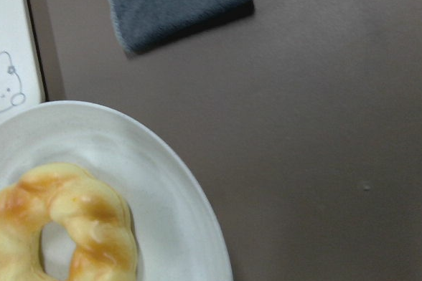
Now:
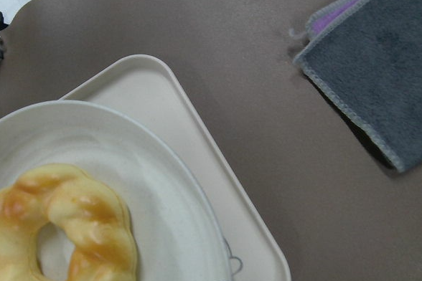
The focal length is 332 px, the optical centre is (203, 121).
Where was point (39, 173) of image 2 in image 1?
moved
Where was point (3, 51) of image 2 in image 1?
out of view
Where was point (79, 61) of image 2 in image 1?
out of view
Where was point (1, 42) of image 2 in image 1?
out of view
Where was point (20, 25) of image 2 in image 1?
out of view
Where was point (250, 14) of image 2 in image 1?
out of view
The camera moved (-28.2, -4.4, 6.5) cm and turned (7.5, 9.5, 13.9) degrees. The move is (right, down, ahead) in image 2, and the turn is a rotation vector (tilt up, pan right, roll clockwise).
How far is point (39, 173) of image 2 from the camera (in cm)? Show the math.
Match in image 1: it moved, so can't triangulate
Depth ≈ 21.0 cm
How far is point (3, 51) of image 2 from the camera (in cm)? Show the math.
Match in image 1: out of view, so can't triangulate
Depth ≈ 31.2 cm
